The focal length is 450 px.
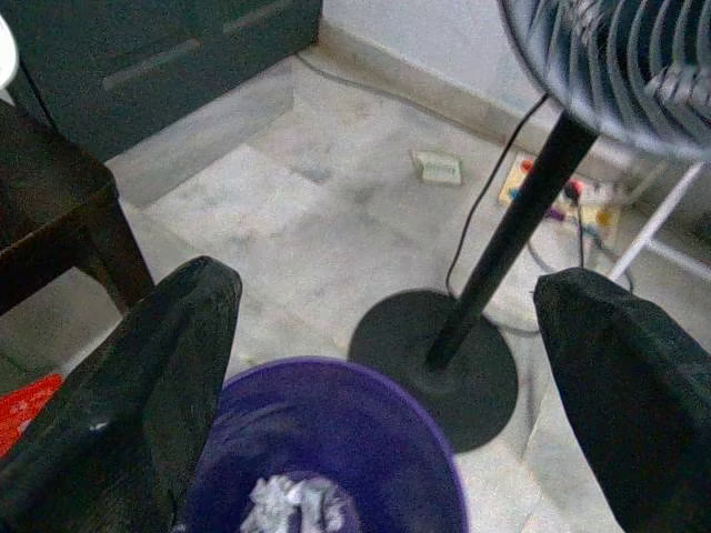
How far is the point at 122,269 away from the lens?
0.46m

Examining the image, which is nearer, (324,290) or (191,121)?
(324,290)

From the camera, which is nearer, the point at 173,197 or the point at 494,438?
the point at 494,438

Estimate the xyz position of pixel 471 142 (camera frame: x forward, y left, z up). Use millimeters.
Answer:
(1127, -290, 299)

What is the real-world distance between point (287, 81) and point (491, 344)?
85.0 centimetres

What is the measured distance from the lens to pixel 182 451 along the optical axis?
0.235ft

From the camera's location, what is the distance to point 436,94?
3.905 ft

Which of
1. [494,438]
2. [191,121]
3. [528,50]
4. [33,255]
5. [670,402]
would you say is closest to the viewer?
[670,402]

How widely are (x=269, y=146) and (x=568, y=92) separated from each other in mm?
861

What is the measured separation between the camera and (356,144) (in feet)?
3.54

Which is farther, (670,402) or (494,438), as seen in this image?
(494,438)

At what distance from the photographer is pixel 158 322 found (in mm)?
70

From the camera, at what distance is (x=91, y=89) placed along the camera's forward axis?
2.761 ft

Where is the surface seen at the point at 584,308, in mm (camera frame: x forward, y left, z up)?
(83, -42, -8)

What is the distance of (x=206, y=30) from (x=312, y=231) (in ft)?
1.66

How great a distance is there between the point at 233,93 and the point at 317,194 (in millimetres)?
391

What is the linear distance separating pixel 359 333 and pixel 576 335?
70.6 centimetres

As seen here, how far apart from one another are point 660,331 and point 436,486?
39.4 centimetres

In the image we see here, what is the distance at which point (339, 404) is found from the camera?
490mm

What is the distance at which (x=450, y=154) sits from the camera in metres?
1.09

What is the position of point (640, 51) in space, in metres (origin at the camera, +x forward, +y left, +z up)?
(0.248, -0.156, 0.116)

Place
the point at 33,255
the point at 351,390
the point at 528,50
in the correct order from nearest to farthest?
the point at 528,50, the point at 33,255, the point at 351,390

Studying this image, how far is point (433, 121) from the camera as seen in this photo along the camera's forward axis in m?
1.16
